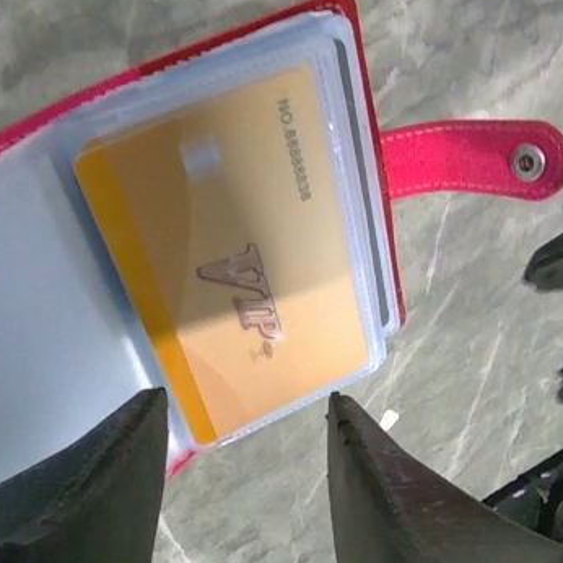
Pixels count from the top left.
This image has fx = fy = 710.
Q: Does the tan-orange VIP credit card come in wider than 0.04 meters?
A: yes
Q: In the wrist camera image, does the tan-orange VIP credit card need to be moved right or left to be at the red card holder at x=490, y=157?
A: right
